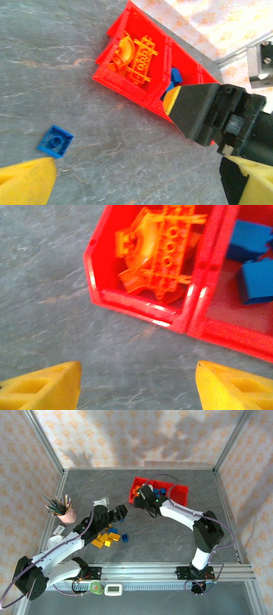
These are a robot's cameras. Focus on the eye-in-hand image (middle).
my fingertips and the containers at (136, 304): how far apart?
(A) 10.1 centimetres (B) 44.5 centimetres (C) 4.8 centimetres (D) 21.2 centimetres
(A) 10.1 centimetres

